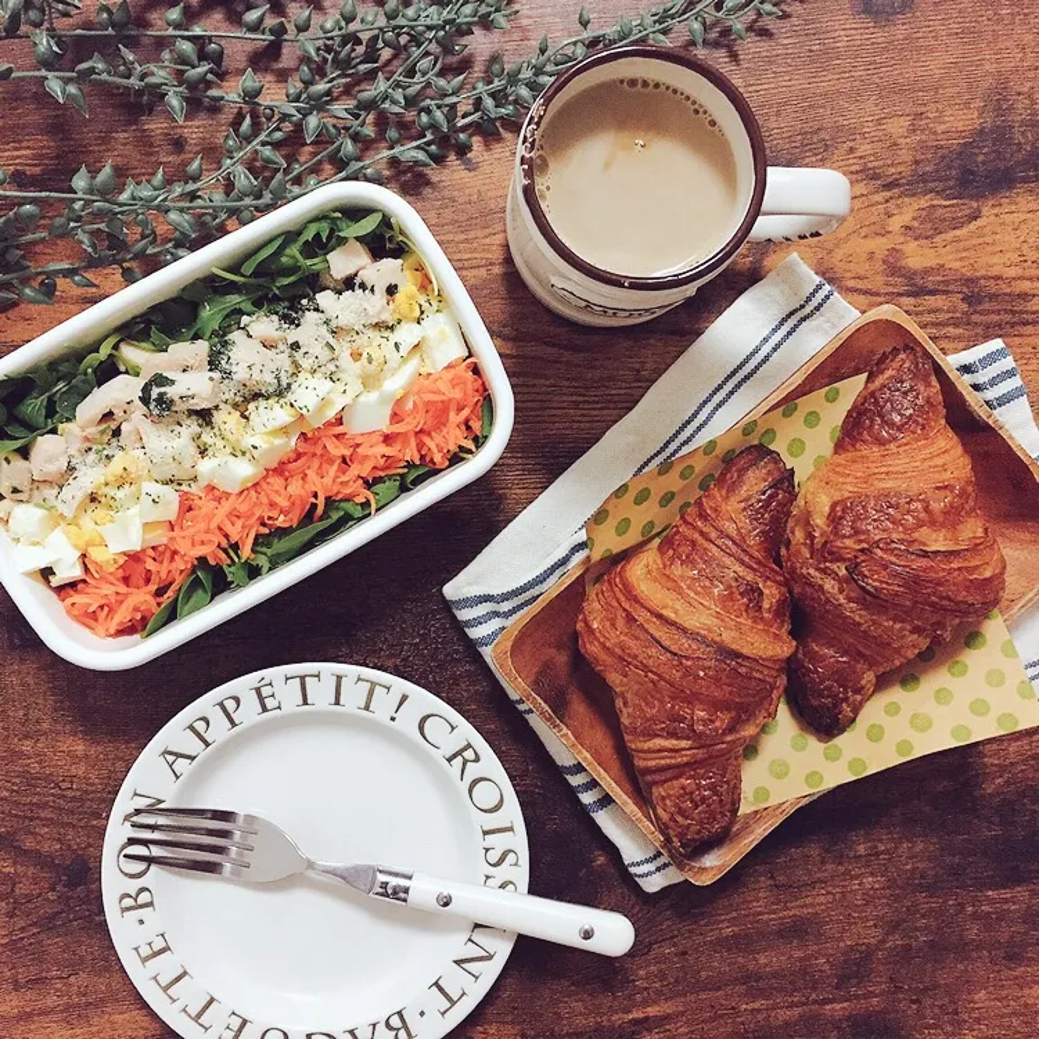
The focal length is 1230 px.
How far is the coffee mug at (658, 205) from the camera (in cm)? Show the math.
Endpoints: (508, 188), (850, 188)
True size ≈ 10.9 cm
Size in pixels = 850 - 508 = 342 px
Distance from the camera = focal length · true size / size in pixels = 1230 · 10.9 / 342 = 39.2 cm
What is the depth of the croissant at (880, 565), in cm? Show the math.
Endpoints: (914, 347), (829, 737)
True size ≈ 13.9 cm
Size in pixels = √((914 - 829)² + (737 - 347)²) = 399 px
Distance from the camera = focal length · true size / size in pixels = 1230 · 13.9 / 399 = 42.8 cm
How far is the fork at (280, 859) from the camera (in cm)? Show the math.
Endpoints: (129, 827), (633, 927)
True size ≈ 18.5 cm
Size in pixels = √((633 - 129)² + (927 - 827)²) = 514 px
Distance from the camera = focal length · true size / size in pixels = 1230 · 18.5 / 514 = 44.3 cm
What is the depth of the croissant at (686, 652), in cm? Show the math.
Endpoints: (719, 473), (719, 841)
True size ≈ 12.7 cm
Size in pixels = 841 - 473 = 368 px
Distance from the camera = focal length · true size / size in pixels = 1230 · 12.7 / 368 = 42.4 cm
